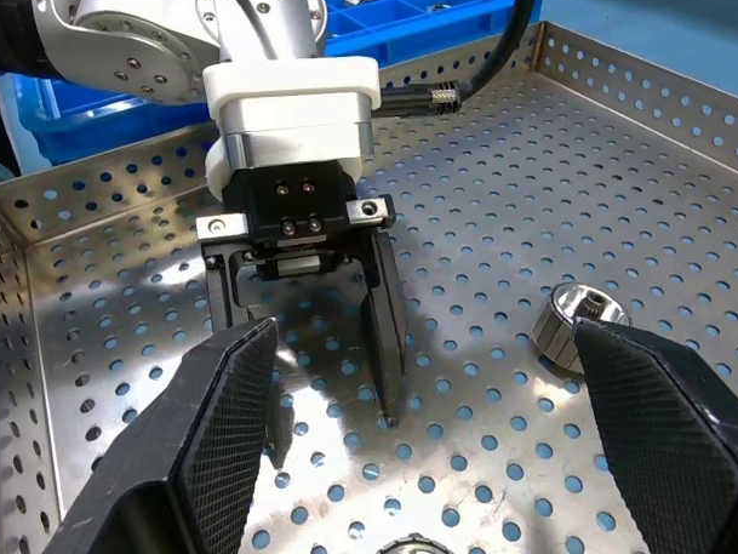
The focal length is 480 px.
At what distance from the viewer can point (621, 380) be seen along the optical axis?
8.4 cm

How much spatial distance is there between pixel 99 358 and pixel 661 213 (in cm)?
30.9

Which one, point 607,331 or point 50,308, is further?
point 50,308

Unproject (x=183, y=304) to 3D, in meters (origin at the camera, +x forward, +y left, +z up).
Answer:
(0.242, 0.095, -0.014)

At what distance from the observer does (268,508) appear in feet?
0.565

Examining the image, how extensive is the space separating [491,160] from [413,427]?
192 mm

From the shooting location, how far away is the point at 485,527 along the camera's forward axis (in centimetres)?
16.6

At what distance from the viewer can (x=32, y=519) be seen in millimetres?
159

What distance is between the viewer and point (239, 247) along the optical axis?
0.180 metres

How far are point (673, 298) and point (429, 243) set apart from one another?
123 mm

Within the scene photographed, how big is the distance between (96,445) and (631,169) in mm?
332

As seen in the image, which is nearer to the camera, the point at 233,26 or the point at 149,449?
the point at 149,449

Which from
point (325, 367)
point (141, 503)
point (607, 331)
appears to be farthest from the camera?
point (325, 367)

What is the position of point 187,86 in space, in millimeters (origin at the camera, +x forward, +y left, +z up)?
(211, 82, 85)

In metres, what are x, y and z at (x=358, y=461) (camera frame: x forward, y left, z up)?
(0.183, 0.004, -0.072)

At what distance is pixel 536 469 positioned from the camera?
178 millimetres

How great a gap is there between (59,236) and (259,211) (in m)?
0.178

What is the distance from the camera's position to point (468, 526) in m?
0.166

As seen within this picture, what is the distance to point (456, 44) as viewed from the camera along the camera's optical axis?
0.344 meters

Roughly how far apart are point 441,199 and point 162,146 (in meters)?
0.167

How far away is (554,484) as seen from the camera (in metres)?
0.174

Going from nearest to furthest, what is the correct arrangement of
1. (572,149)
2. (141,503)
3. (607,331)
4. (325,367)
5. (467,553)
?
(141,503), (607,331), (467,553), (325,367), (572,149)

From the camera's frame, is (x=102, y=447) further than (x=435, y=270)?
No
